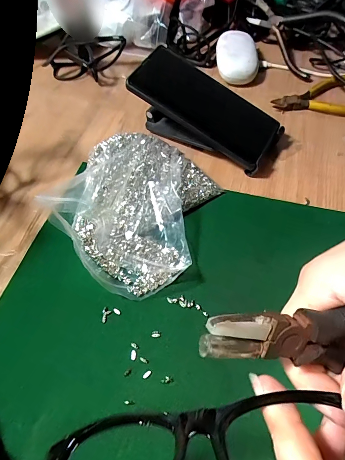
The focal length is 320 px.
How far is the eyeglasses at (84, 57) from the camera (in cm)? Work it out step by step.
Endpoints: (42, 65), (125, 40)
Actual size: about 12.2 cm
Size in the image = sqrt((125 - 42)^2 + (65 - 40)^2) = 87 px
Distance from the camera = focal length * actual size / size in the image = 320 * 12.2 / 87 = 44.9 cm
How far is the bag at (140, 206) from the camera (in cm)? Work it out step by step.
Endpoints: (86, 270), (201, 169)
Actual size: about 15.2 cm
Size in the image = sqrt((201 - 86)^2 + (270 - 169)^2) = 153 px
Distance from the camera = focal length * actual size / size in the image = 320 * 15.2 / 153 = 31.8 cm
